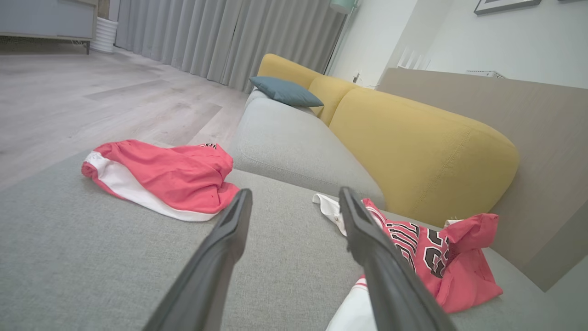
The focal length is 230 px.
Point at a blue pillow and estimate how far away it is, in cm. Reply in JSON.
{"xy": [285, 92], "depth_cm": 165.8}
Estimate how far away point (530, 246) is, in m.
0.64
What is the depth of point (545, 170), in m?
0.66
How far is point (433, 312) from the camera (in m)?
0.05
